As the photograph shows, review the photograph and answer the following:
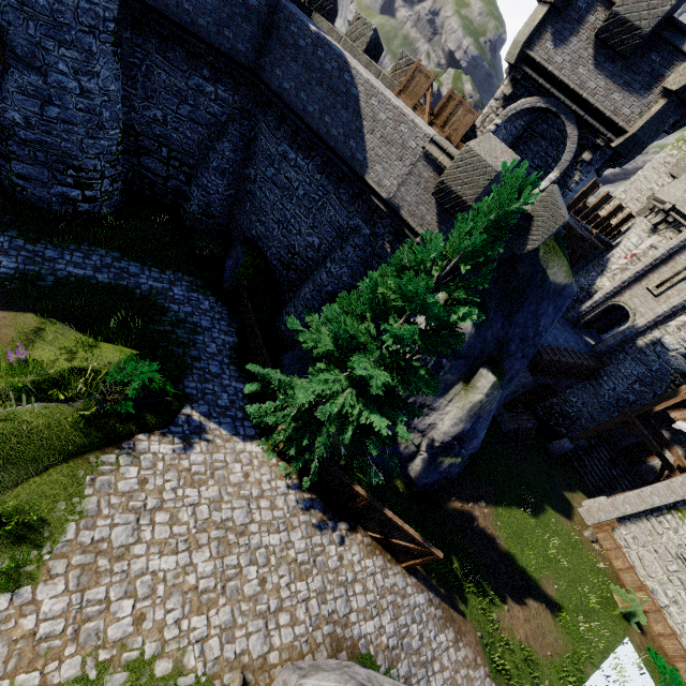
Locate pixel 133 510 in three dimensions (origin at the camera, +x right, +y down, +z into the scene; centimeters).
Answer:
(-488, 390, 798)

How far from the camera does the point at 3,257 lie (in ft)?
40.3

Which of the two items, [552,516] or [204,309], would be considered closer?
[204,309]

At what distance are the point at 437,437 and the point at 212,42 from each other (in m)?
18.6

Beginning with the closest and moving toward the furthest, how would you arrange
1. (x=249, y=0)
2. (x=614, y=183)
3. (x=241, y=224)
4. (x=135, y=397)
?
(x=135, y=397), (x=249, y=0), (x=241, y=224), (x=614, y=183)

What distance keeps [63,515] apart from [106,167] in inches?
555

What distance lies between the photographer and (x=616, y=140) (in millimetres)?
11930

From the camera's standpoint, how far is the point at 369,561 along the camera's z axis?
1130 centimetres

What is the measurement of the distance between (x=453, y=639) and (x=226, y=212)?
69.0 ft

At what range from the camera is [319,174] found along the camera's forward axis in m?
14.6

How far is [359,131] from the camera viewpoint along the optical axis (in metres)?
12.7

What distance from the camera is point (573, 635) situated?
51.5ft

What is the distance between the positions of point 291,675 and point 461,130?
1822cm

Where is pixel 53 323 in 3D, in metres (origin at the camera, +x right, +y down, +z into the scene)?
(-9.94, -0.68, 11.76)

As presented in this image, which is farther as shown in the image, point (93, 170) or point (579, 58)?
point (93, 170)

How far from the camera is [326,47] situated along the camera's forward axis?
40.8 ft

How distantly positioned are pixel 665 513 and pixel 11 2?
115 feet

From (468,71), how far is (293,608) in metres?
95.7

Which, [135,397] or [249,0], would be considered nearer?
[135,397]

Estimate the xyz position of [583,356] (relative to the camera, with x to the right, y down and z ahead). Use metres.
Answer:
(15.15, 0.84, 21.59)

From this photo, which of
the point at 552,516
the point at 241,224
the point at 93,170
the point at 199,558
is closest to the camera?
the point at 199,558

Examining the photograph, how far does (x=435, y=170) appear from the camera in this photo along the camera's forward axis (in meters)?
11.7

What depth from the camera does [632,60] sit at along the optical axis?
11.1m
